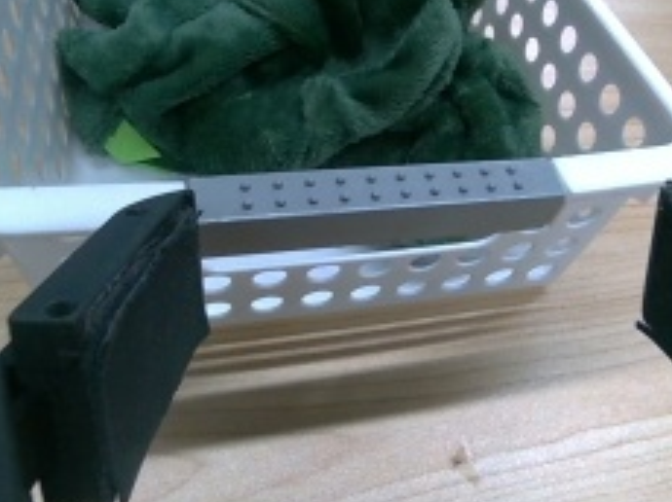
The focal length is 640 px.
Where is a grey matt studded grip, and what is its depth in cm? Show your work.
Location: (439, 199)
Edges: (376, 168), (382, 244)
Apparent span = √((382 - 376)² + (244 - 168)²) = 76 px
Actual span ≈ 1.7 cm
Distance = focal length · actual span / apparent span = 640 · 1.7 / 76 = 14.3 cm
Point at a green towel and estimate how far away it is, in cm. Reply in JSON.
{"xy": [279, 53], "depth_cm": 19.8}
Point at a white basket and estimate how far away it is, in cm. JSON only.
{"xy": [1, 141], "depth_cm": 14.4}
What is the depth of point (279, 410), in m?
0.17
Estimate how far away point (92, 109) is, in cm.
20.4
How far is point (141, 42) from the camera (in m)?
0.18
